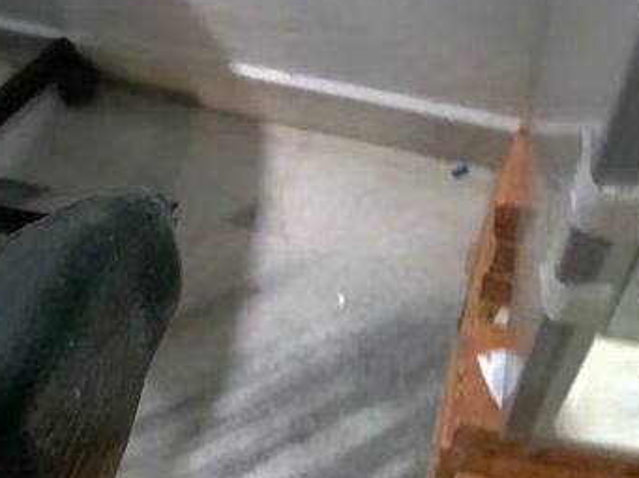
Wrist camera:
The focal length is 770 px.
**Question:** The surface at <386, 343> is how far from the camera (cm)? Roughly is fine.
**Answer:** 86 centimetres.

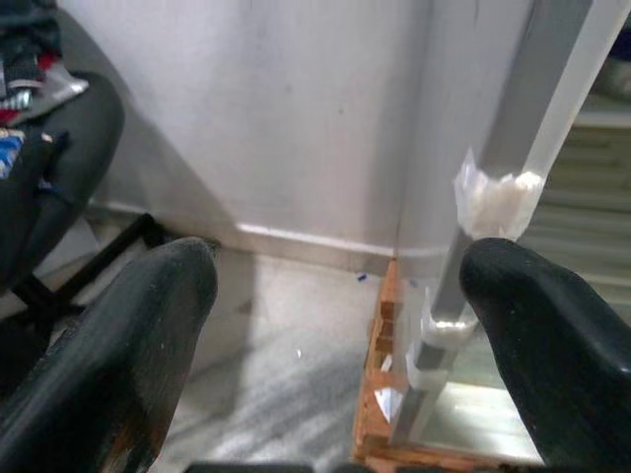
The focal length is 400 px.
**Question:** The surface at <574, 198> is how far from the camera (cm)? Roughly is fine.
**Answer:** 42 centimetres.

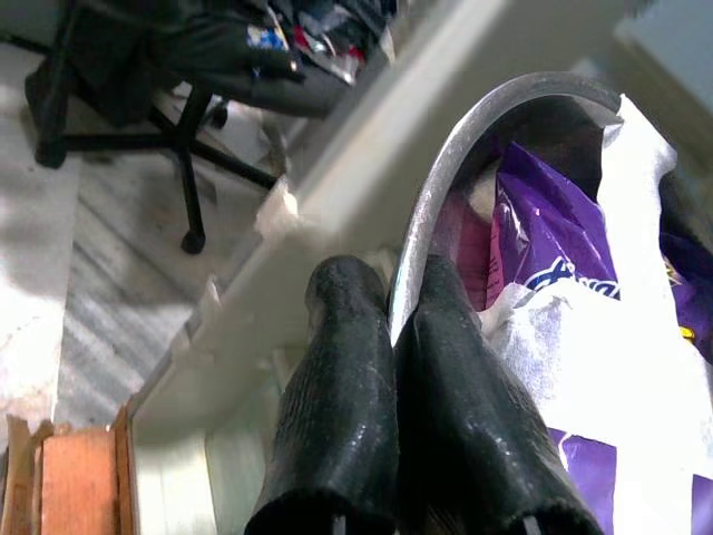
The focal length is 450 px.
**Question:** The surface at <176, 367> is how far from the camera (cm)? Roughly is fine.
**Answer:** 45 centimetres.

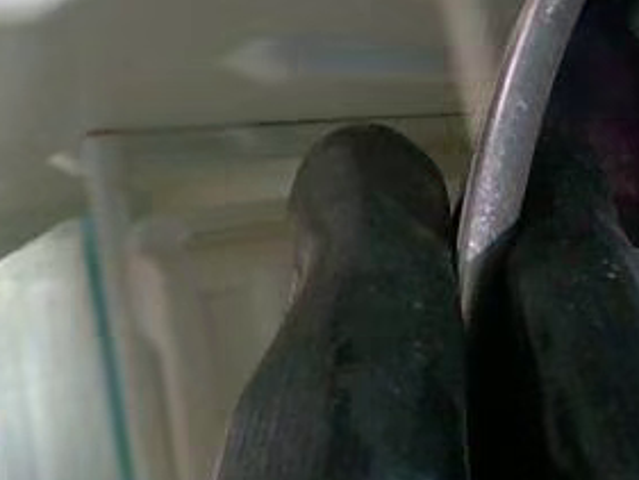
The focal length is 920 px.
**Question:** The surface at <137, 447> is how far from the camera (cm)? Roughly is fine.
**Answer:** 29 centimetres.

